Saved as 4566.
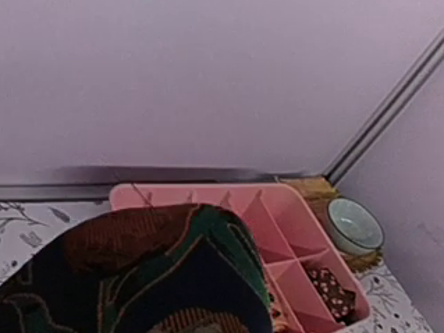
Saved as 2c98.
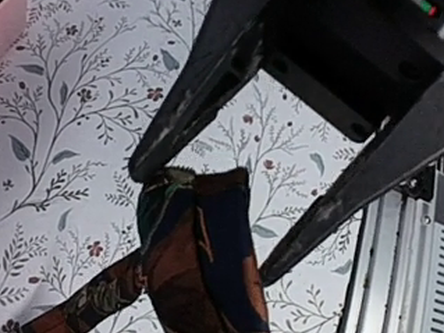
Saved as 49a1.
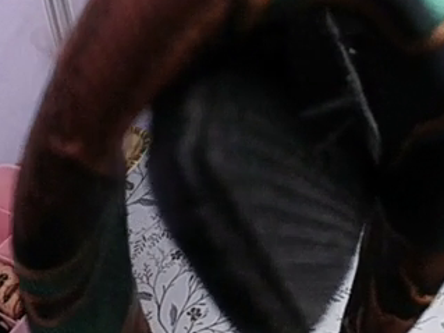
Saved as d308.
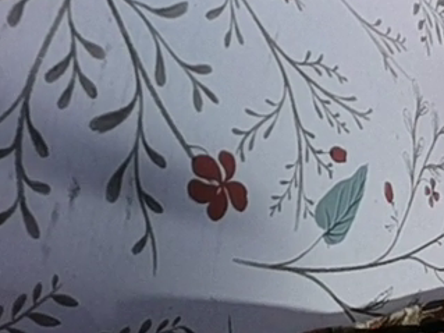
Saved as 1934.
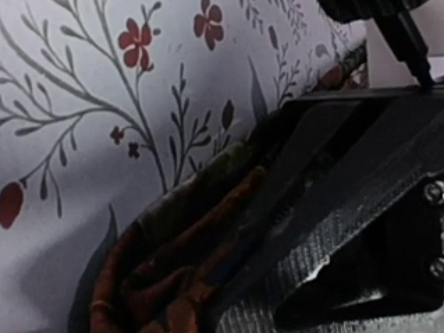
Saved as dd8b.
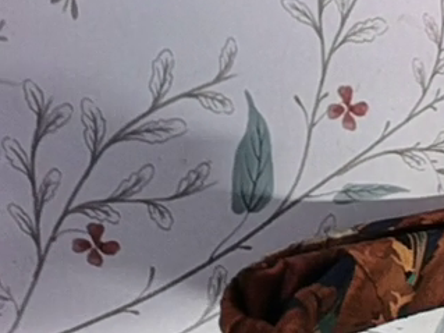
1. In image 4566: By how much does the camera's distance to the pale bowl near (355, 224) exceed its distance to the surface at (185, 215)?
Something like 680mm.
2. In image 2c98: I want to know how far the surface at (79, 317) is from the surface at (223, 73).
approx 315mm
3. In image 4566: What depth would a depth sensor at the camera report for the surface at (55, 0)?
Roughly 399mm from the viewpoint.
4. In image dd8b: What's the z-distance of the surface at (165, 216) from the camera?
134mm from the camera.
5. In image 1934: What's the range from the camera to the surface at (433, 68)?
135mm.
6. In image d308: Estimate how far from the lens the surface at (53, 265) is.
It's roughly 97mm from the lens.
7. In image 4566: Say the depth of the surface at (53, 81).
I'd say 470mm.
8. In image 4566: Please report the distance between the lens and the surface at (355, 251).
Around 719mm.
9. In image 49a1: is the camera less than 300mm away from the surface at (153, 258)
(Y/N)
N
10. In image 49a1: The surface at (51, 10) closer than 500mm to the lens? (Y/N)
N
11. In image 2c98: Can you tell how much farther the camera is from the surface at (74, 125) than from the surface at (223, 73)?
326mm more distance.
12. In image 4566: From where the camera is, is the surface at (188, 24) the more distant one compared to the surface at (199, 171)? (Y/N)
N
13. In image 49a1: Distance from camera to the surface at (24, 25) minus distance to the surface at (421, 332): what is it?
About 303mm further away.
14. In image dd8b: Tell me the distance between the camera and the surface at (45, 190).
Approximately 125mm.
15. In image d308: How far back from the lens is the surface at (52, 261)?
Its depth is about 97mm.
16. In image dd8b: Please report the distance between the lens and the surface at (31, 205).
124mm from the camera.
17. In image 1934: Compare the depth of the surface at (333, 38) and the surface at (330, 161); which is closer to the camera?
Pretty sure it's the surface at (330, 161).
